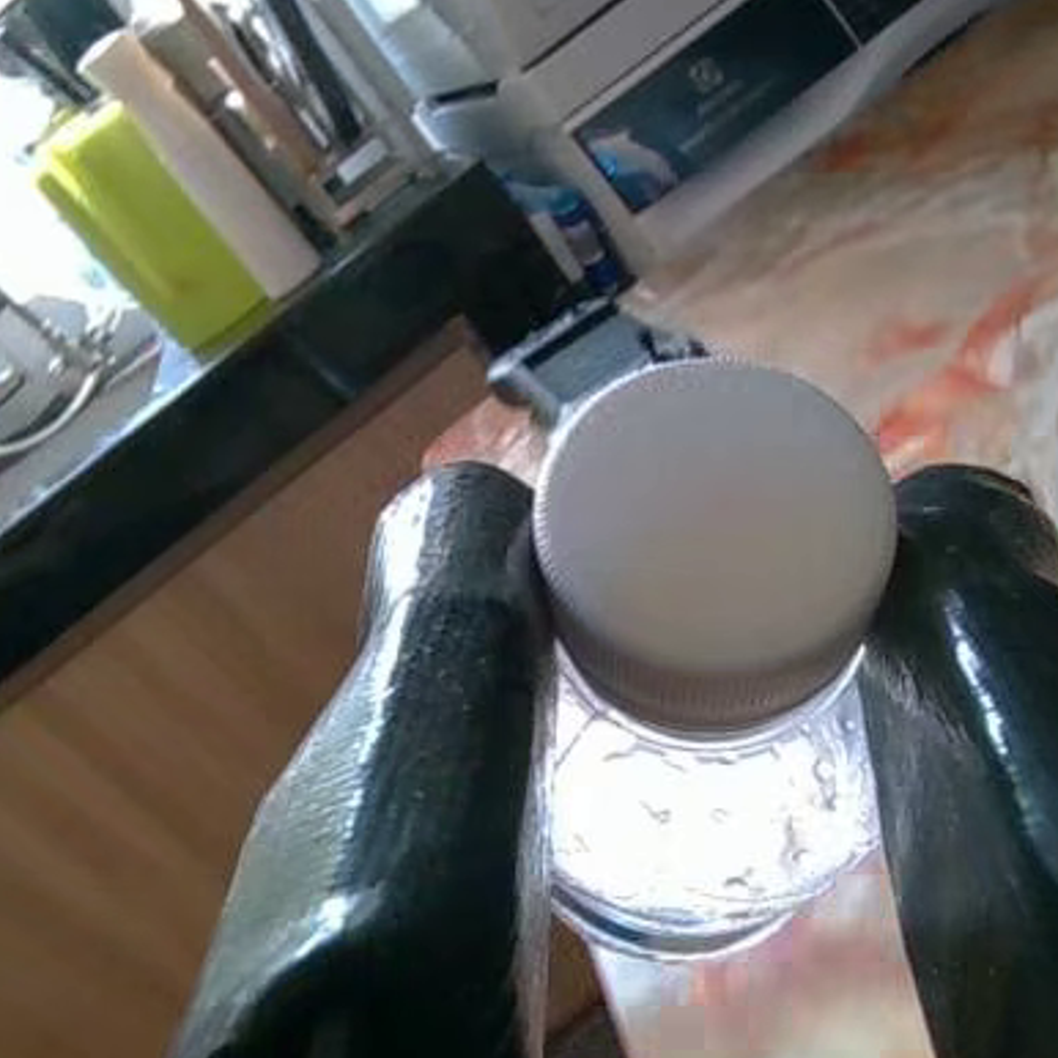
* **width across the white cap:** 1.1 inches
